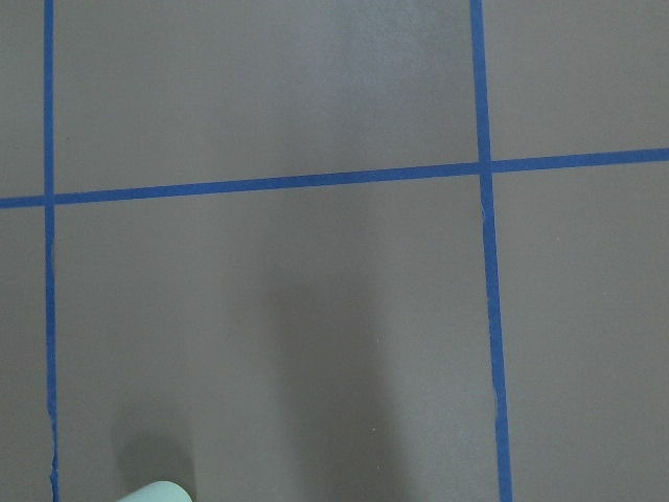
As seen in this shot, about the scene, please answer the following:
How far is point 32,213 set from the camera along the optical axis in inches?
18.29

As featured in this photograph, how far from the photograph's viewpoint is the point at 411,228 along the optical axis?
41.3 centimetres

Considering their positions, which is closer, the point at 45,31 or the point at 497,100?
the point at 497,100

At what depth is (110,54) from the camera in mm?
460

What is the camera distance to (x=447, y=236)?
0.408 metres

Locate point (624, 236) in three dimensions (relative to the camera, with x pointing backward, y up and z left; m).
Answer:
(-0.389, 0.010, -0.235)

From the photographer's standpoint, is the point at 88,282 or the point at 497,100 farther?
the point at 88,282

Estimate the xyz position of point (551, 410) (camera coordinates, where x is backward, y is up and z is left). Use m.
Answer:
(-0.391, -0.130, -0.177)

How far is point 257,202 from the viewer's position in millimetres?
433

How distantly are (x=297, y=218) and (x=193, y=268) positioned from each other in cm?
10.5

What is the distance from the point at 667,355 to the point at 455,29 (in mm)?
317

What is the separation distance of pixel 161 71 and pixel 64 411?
13.00 inches

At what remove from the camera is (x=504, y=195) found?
40.3 centimetres

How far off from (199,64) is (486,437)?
413 mm

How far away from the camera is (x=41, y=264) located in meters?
0.461

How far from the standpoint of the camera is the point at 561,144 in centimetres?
39.9

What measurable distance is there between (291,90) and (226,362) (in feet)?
0.818

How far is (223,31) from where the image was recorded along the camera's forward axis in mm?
444

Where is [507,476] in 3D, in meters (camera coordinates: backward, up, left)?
(-0.394, -0.185, -0.142)

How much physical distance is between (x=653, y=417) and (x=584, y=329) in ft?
0.278

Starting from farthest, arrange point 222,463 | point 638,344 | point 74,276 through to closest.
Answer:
1. point 74,276
2. point 222,463
3. point 638,344

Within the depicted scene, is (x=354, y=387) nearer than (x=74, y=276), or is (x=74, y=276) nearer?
(x=354, y=387)

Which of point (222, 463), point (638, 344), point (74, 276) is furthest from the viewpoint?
point (74, 276)
